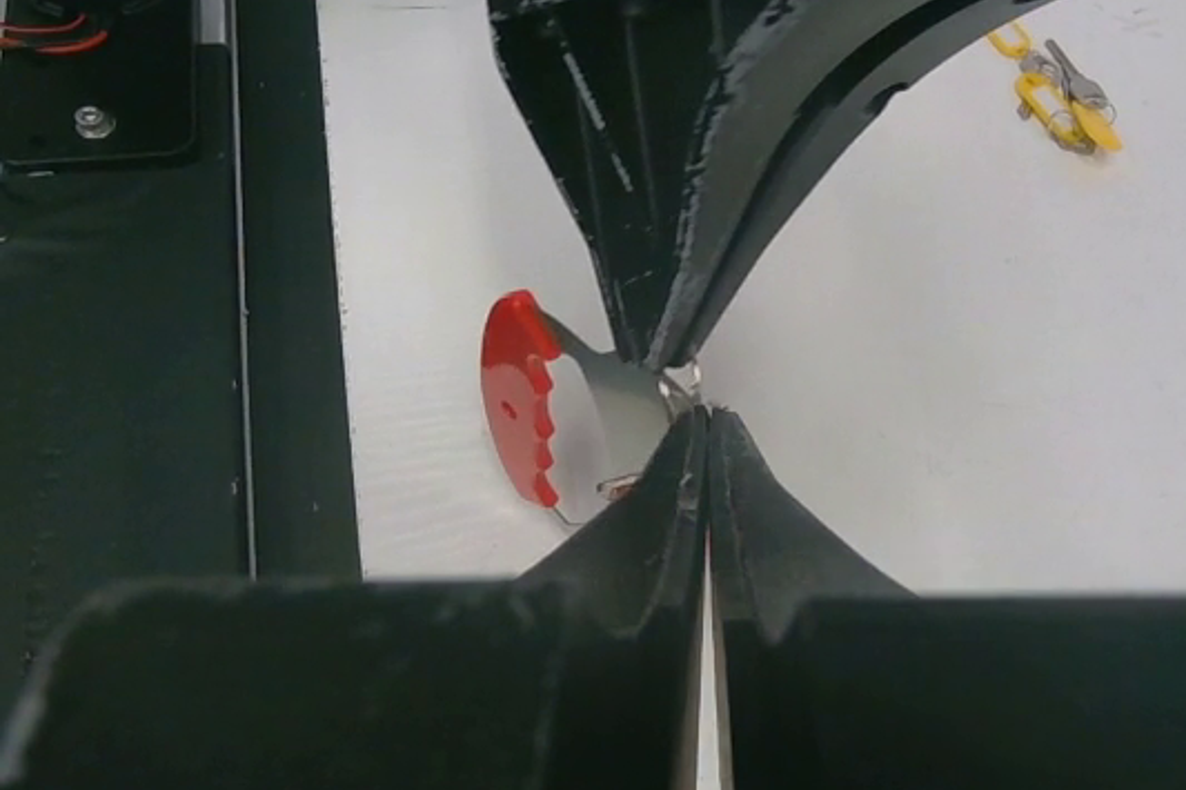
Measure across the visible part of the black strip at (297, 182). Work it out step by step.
Real span ≈ 3.3 cm
Endpoints: (244, 186), (328, 180)
Span in the image = √((328 - 244)² + (186 - 180)²) = 84 px
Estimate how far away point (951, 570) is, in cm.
34.8
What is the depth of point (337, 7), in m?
0.408
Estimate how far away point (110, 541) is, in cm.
28.7
